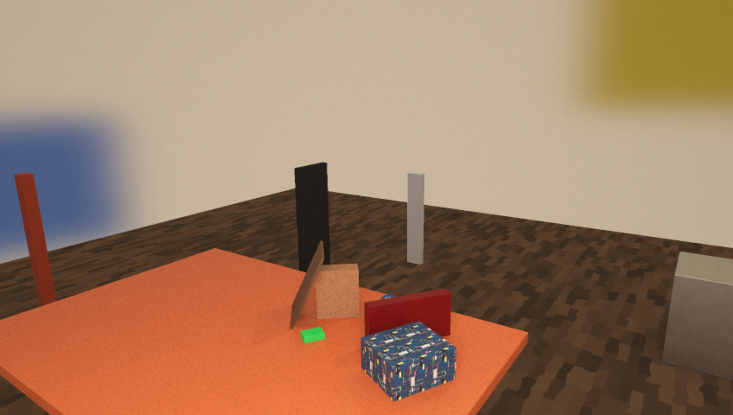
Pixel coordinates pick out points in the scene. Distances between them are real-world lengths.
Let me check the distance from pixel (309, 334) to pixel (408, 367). 298 millimetres
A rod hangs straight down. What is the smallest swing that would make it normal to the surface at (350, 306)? 90 deg
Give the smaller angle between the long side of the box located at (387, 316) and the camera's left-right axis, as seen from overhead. 20 deg
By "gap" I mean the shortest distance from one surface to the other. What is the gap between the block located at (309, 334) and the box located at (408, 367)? 146 millimetres
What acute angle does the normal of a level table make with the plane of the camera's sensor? 14 deg
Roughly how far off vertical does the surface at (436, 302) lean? 0 deg
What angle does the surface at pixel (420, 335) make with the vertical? 90 deg
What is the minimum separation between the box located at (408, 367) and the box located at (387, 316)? 31 millimetres
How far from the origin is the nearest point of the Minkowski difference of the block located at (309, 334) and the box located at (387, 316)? 97 millimetres
